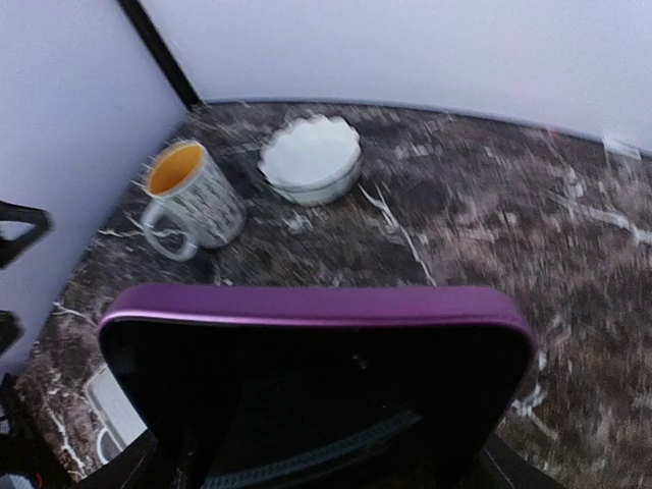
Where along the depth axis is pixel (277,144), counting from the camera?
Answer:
48.0 centimetres
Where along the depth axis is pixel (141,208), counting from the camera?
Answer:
56.7 centimetres
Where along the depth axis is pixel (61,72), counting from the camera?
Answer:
46.8 centimetres
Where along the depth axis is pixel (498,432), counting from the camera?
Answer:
25.2 centimetres
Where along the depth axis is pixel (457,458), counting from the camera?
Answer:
6.5 centimetres
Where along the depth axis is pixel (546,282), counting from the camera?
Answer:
30.8 centimetres
